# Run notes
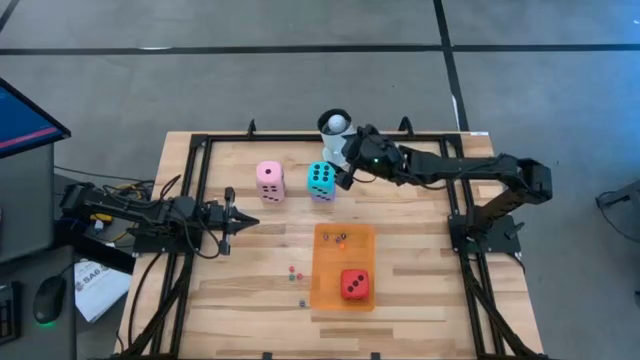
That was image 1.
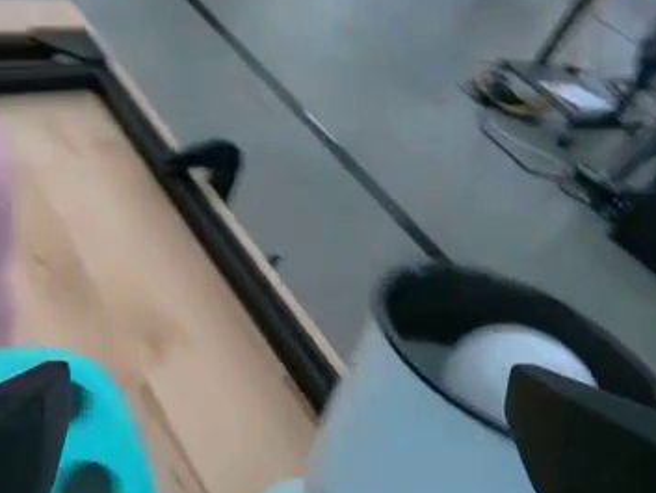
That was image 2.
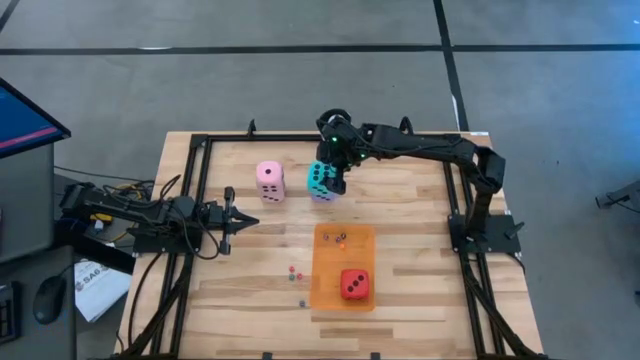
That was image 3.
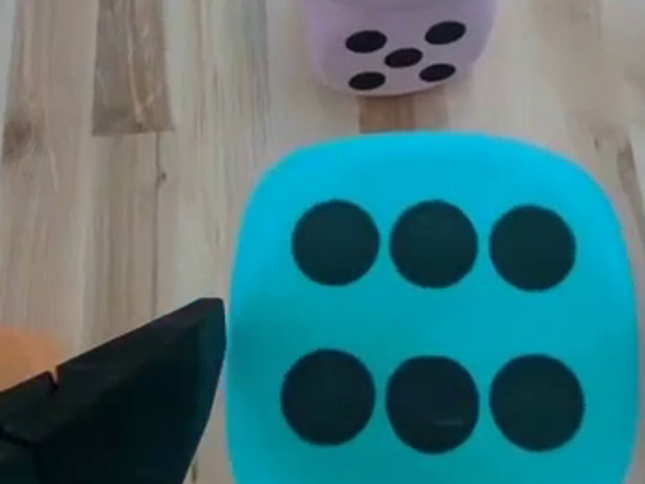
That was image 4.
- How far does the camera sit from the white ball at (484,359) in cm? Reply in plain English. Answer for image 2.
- Depth: 22.9 centimeters.
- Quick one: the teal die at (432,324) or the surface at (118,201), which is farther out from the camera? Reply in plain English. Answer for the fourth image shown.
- It would be the surface at (118,201).
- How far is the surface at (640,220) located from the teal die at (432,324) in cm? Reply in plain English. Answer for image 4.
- Straight line: 20.7 centimeters.
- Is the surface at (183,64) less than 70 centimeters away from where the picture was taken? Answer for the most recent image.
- yes
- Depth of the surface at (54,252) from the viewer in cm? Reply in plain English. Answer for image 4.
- Roughly 29.7 centimeters.
